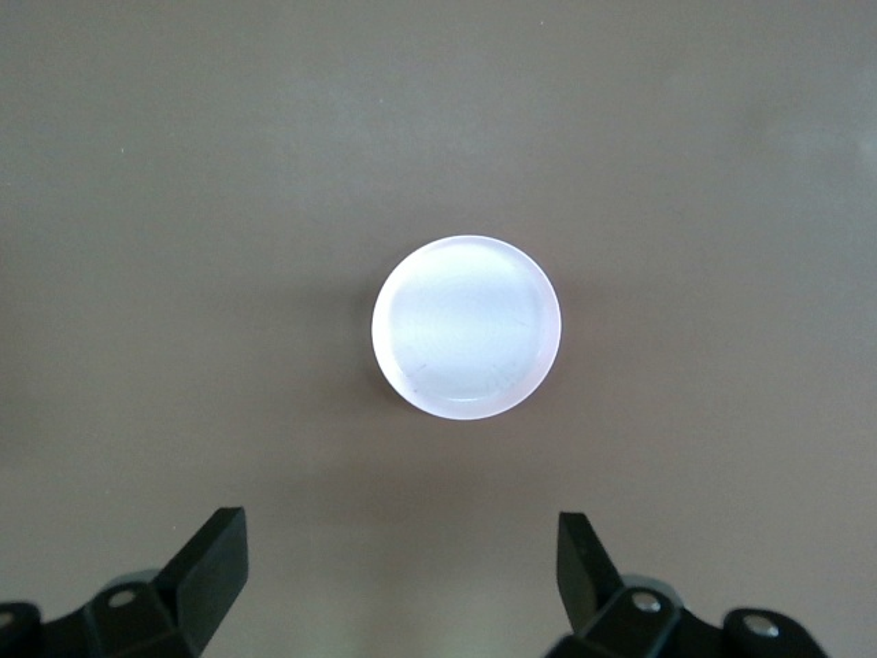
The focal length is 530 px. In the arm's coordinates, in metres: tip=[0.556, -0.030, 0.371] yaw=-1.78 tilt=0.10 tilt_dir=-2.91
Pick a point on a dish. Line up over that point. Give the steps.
Dish: pixel (467, 325)
Going straight down, the gripper lands at: (410, 315)
Gap right in the image ≈ 0.057 m
Gap up in the image ≈ -0.012 m
Image right, in the arm's axes = (cos(yaw), sin(yaw)) = (cos(-1.78), sin(-1.78)) = (-0.208, -0.978)
Image up, in the arm's axes = (-sin(yaw), cos(yaw)) = (0.978, -0.208)
Move = gap right · image right + gap up · image up = 0.057 · (-0.208, -0.978) + (-0.012) · (0.978, -0.208) = (-0.024, -0.053) m
New position = tip + move = (0.556, -0.030) + (-0.024, -0.053) = (0.532, -0.083) m
Distance to move = √((-0.024)² + (-0.053)²) = 0.058 m
Lined up before moving (within 0.02 m)? 0.058 ≥ 0.02, so no
